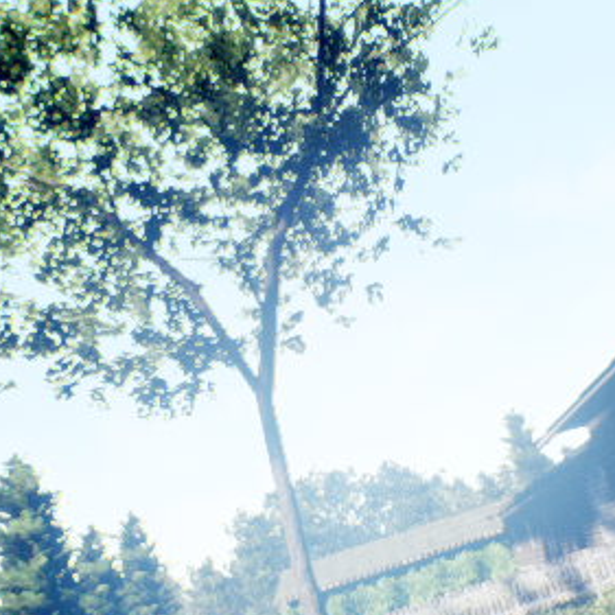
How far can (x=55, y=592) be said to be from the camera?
32.9 m

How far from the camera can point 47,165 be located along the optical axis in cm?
1715

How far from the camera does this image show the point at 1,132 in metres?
19.7

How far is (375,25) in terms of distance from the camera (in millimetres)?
20861

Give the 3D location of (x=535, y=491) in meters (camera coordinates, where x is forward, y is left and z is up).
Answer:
(31.12, -10.85, -8.79)

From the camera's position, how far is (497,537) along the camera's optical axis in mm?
46433

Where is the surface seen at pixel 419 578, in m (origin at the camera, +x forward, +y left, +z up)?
(43.01, -7.38, -17.90)

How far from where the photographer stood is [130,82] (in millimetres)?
18110

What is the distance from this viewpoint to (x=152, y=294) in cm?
1998

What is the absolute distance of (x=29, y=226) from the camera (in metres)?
22.5

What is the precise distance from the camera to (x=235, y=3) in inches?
657
